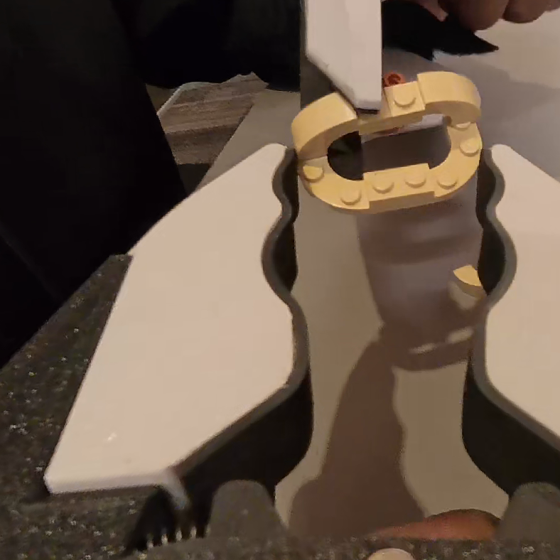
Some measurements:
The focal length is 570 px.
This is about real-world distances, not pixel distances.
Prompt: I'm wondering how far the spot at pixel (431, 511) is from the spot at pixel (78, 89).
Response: 25.8 cm

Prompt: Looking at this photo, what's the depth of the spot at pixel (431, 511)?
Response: 17.9 cm

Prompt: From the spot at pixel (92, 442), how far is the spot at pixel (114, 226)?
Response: 27.0 cm

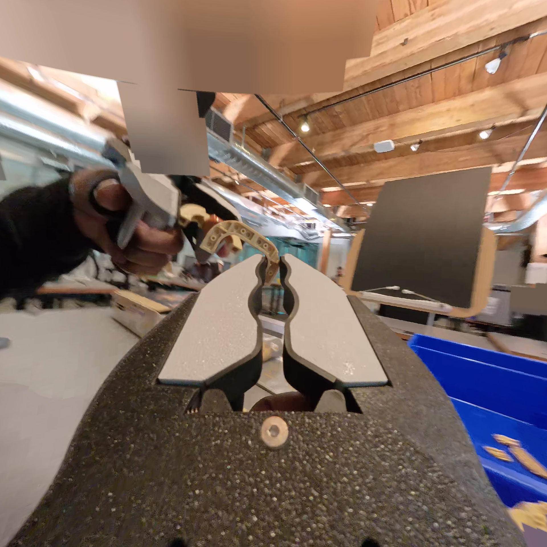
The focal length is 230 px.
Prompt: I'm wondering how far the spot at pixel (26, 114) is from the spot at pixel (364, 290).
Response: 515.5 cm

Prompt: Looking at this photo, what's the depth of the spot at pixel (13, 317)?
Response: 54.8 cm

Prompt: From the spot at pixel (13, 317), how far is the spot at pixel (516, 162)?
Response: 487.2 cm

